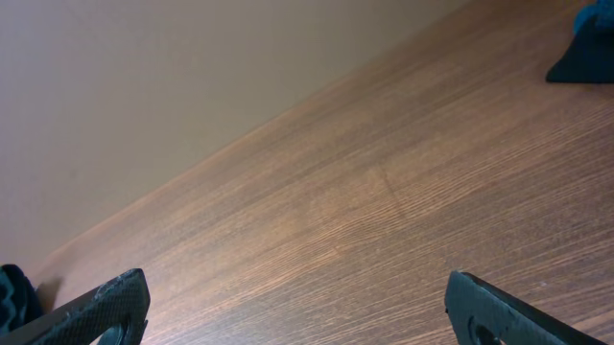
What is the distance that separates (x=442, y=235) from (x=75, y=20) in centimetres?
58.7

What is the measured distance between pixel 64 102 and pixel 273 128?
0.365 metres

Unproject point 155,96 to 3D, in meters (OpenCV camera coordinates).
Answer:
(-0.267, -0.135, 0.558)

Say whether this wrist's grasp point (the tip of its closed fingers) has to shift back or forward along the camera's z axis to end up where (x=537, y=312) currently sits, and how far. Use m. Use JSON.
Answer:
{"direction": "back", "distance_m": 0.028}

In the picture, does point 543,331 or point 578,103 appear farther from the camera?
point 578,103

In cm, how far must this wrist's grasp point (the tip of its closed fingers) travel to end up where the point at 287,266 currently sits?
24.0

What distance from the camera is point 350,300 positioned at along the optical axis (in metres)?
0.263

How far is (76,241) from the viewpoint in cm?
68.5

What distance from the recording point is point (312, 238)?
0.337 meters

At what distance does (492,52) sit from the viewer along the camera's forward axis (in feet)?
1.359

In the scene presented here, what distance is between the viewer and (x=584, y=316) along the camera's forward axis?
0.182 meters

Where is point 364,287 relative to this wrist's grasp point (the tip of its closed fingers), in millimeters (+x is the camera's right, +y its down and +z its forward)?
(51, 64, 171)

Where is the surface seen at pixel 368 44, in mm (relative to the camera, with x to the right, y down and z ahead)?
(119, -233, 570)

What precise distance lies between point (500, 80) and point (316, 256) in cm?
29.8

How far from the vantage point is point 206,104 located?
58.3 centimetres

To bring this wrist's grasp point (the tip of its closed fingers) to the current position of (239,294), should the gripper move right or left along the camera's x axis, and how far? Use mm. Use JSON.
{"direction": "left", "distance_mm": 69}

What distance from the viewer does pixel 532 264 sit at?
21.4cm

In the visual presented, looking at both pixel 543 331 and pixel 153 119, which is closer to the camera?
pixel 543 331

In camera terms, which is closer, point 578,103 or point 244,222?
point 578,103

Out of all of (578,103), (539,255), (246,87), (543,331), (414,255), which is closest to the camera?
(543,331)

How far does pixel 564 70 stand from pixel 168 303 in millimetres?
514

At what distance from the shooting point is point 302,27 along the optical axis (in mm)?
533

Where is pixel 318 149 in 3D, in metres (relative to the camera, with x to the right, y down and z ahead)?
(0.020, -0.033, 0.459)

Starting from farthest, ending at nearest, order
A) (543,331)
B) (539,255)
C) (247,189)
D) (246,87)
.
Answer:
(246,87)
(247,189)
(539,255)
(543,331)

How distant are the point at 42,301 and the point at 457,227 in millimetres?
698

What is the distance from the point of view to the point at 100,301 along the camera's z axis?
2.82 inches
